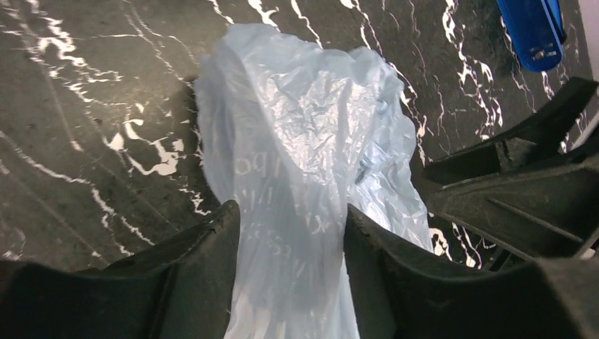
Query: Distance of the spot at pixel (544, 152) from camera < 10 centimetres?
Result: nope
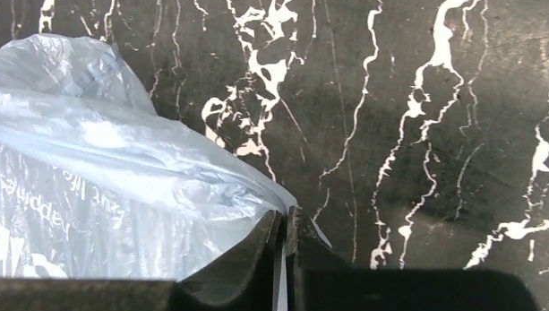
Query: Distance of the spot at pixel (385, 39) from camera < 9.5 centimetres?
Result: nope
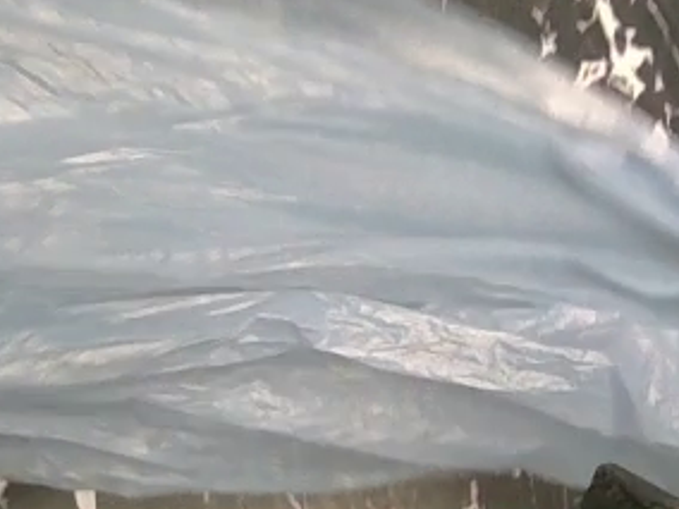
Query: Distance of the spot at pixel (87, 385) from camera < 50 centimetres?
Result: yep
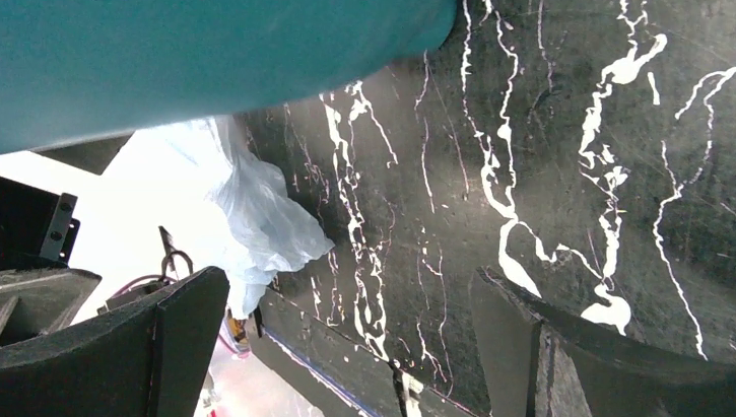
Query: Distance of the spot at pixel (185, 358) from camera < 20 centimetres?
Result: yep
